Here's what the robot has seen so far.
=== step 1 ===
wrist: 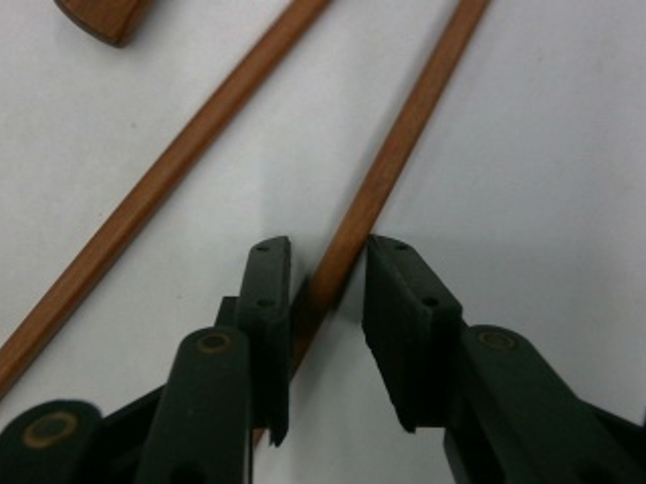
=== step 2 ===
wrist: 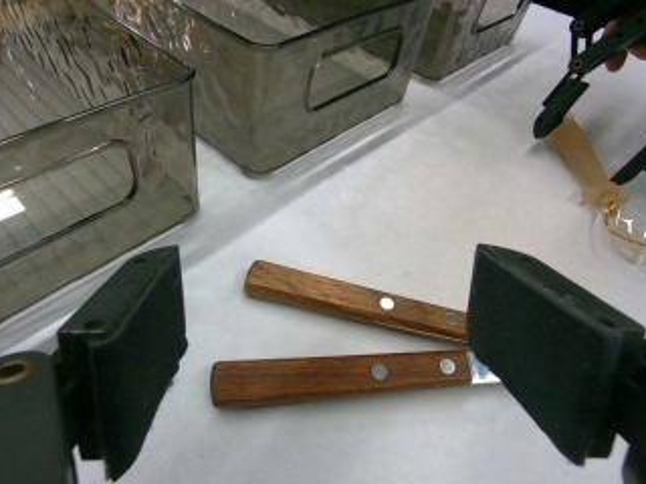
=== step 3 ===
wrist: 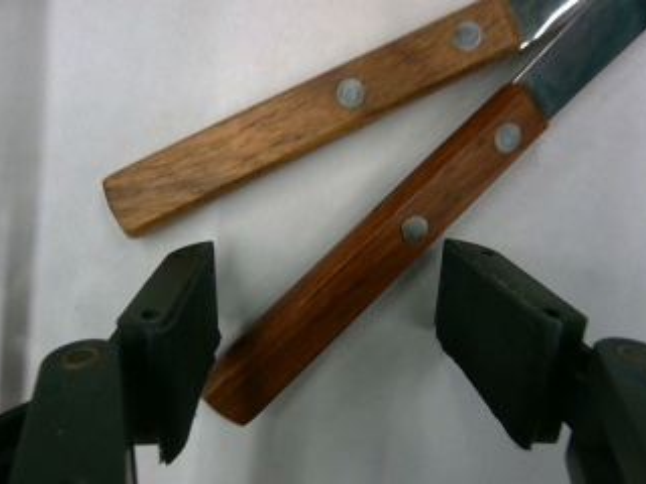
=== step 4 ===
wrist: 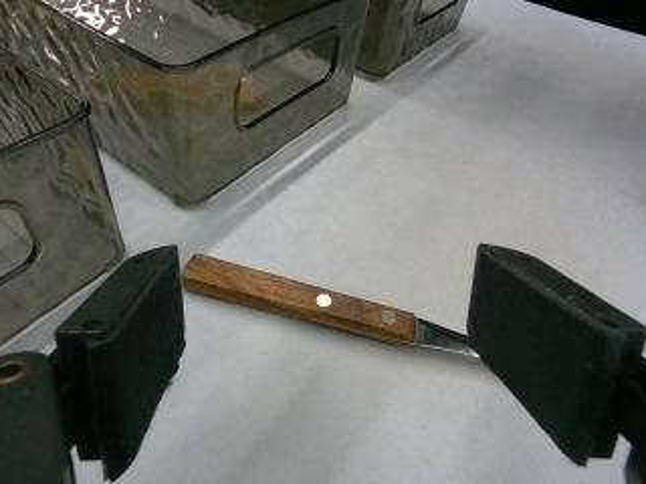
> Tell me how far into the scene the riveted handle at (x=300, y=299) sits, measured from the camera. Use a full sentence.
In camera coordinates, the riveted handle at (x=300, y=299) has a depth of 180 mm.
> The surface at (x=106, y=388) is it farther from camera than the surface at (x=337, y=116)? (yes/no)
No.
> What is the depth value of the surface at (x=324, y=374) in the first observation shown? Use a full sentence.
The surface at (x=324, y=374) in the first observation shown is at a depth of 114 mm.
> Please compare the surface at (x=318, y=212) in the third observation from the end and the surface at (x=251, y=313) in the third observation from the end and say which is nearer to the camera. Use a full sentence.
For the surface at (x=318, y=212) in the third observation from the end versus the surface at (x=251, y=313) in the third observation from the end, closer to the camera is the surface at (x=251, y=313) in the third observation from the end.
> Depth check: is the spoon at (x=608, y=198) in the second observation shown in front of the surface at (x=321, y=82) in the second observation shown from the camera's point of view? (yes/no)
Yes.
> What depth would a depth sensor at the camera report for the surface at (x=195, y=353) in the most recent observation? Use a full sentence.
The estimated depth of the surface at (x=195, y=353) in the most recent observation from the camera is 169 mm.
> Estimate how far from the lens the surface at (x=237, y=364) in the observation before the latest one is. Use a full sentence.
From where the picture was taken, the surface at (x=237, y=364) in the observation before the latest one is about 98 mm away.
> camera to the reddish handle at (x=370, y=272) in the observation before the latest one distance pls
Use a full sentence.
Looking through the camera, the reddish handle at (x=370, y=272) in the observation before the latest one is about 98 mm away.
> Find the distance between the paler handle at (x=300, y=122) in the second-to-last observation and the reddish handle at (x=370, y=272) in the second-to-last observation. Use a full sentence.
Measured point to point, the paler handle at (x=300, y=122) in the second-to-last observation and the reddish handle at (x=370, y=272) in the second-to-last observation are 37 mm apart.
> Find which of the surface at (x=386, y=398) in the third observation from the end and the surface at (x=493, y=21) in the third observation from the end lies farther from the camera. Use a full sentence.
Between the surface at (x=493, y=21) in the third observation from the end and the surface at (x=386, y=398) in the third observation from the end, the one that lies farther from the camera is the surface at (x=493, y=21) in the third observation from the end.
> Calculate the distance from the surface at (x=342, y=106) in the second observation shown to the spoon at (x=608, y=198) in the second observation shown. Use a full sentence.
In the real scene, the surface at (x=342, y=106) in the second observation shown and the spoon at (x=608, y=198) in the second observation shown are separated by 167 mm, point to point.
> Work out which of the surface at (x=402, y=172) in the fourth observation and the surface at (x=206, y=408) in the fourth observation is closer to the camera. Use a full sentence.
Comparing how far the surface at (x=402, y=172) in the fourth observation and the surface at (x=206, y=408) in the fourth observation are from the camera, the nearer is the surface at (x=206, y=408) in the fourth observation.
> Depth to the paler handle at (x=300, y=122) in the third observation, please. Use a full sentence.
Seen from the camera, the paler handle at (x=300, y=122) in the third observation lies at a depth of 97 mm.
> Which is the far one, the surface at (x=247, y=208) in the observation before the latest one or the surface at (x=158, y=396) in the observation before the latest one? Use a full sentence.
As for the surface at (x=247, y=208) in the observation before the latest one and the surface at (x=158, y=396) in the observation before the latest one, the farther away is the surface at (x=247, y=208) in the observation before the latest one.
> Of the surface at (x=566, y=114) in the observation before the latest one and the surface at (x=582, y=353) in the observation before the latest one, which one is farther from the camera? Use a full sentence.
Between the surface at (x=582, y=353) in the observation before the latest one and the surface at (x=566, y=114) in the observation before the latest one, the greater distance from the camera belongs to the surface at (x=566, y=114) in the observation before the latest one.
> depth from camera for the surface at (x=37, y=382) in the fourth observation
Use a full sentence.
As far as I can tell, the surface at (x=37, y=382) in the fourth observation is 58 mm from the camera.
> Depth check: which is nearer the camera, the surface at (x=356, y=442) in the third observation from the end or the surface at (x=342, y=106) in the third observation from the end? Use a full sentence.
Looking at the surface at (x=356, y=442) in the third observation from the end and the surface at (x=342, y=106) in the third observation from the end, the camera sits closer to the surface at (x=356, y=442) in the third observation from the end.
